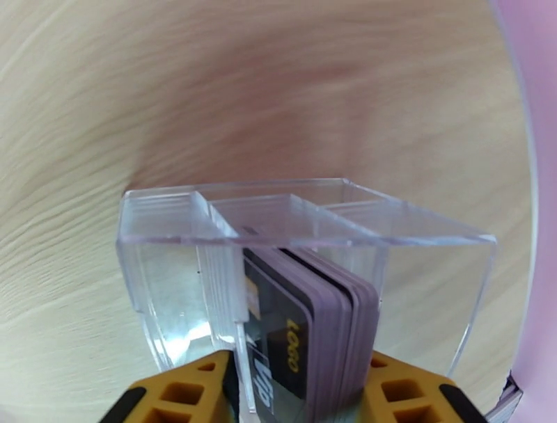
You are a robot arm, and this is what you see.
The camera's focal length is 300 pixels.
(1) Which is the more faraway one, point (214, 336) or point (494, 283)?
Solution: point (494, 283)
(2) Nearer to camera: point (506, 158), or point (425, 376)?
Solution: point (425, 376)
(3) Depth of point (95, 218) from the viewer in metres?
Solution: 0.107m
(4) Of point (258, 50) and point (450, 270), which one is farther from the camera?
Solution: point (450, 270)
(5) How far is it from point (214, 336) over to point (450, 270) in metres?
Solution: 0.129m
